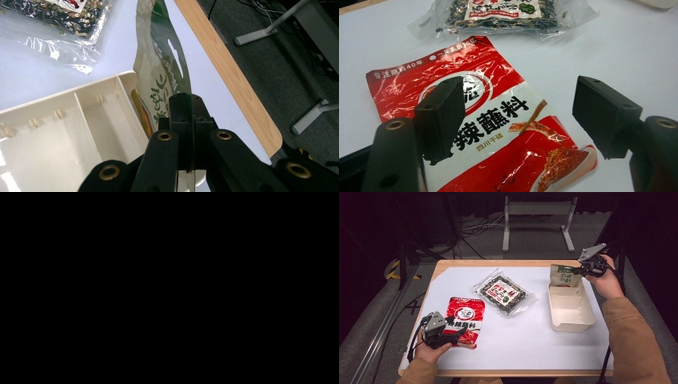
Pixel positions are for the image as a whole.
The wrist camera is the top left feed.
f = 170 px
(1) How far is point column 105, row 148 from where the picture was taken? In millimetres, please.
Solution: 223 millimetres.
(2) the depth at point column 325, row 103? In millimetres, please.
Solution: 1414 millimetres.
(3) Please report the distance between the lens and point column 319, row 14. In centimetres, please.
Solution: 116.7 centimetres.
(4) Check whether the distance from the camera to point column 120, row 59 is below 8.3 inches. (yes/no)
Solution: No.
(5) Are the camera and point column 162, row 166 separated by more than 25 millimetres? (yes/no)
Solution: Yes.
